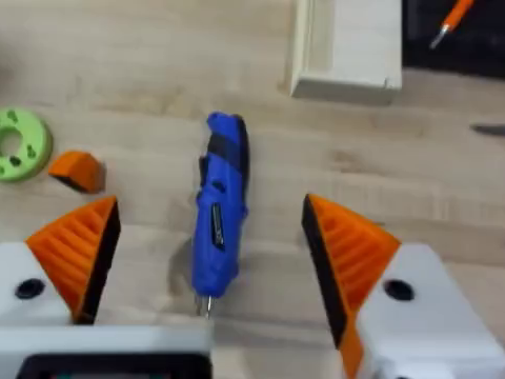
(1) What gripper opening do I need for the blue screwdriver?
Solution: Looks like 5.1 cm.
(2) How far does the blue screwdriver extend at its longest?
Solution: It measures roughly 20.7 cm.
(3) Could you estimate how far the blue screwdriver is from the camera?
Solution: It's roughly 41.2 cm from the lens.
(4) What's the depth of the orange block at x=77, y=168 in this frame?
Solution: About 37.9 cm.
